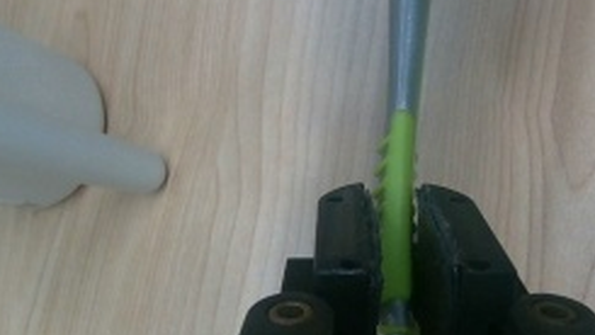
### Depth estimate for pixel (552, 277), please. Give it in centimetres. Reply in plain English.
Along the camera's viewing axis, pixel (552, 277) is 15.1 centimetres out.

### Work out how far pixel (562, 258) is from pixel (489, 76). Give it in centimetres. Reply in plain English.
The actual distance between pixel (562, 258) and pixel (489, 76) is close to 6.3 centimetres.

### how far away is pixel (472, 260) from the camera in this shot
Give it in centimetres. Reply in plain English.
Pixel (472, 260) sits 7.7 centimetres from the camera.

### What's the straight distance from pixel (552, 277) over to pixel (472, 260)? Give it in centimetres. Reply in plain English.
The straight-line distance between pixel (552, 277) and pixel (472, 260) is 9.2 centimetres.

